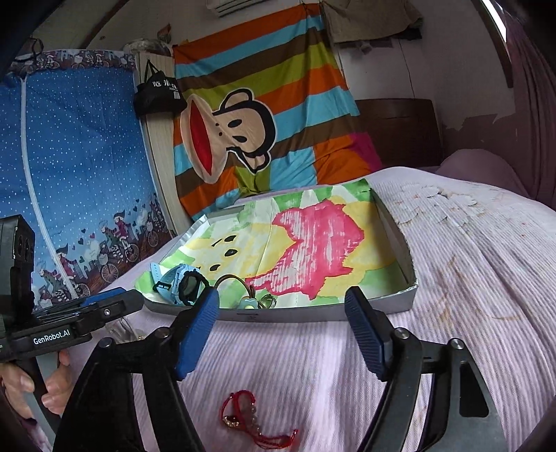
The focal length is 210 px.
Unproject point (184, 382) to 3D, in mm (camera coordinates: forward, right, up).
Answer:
(151, -89, -139)

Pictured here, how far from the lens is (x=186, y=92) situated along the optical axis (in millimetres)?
1208

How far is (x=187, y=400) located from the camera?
0.134 m

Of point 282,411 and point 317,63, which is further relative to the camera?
point 317,63

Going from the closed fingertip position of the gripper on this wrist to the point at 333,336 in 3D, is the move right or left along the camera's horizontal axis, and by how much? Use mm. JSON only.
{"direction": "right", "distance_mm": 49}

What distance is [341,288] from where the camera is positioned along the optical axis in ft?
0.737

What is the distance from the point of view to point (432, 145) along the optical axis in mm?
1176

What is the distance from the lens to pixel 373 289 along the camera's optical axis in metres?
0.207

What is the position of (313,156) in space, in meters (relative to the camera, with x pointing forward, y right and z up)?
(1.203, 0.202, 0.464)

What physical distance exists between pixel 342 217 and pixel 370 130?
1.299 metres

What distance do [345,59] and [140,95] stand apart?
56.97 inches

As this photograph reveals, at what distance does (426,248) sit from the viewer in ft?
0.714

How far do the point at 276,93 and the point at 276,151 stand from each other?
1.518 feet

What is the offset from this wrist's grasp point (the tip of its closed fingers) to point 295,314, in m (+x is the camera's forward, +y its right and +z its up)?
(0.058, 0.014, -0.037)

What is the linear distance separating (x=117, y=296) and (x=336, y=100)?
1498mm

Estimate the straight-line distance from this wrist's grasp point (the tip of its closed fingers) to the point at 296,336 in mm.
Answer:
82

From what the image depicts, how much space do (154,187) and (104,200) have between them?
1.350 ft

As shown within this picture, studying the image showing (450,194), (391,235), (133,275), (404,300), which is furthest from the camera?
(133,275)

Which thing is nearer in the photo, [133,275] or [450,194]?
[450,194]

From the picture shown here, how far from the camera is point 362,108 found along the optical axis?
1.244 meters

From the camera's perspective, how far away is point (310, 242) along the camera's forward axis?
1.037 feet

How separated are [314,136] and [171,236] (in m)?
1.136

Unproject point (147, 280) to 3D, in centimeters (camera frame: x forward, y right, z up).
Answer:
(27.4, -19.8, -6.8)

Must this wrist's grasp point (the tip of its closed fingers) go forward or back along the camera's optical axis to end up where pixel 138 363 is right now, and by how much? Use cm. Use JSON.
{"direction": "back", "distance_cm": 7.3}

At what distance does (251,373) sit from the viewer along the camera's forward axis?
0.150 m

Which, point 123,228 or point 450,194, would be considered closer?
point 450,194

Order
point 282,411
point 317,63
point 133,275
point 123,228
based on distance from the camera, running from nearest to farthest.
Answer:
point 282,411
point 133,275
point 123,228
point 317,63
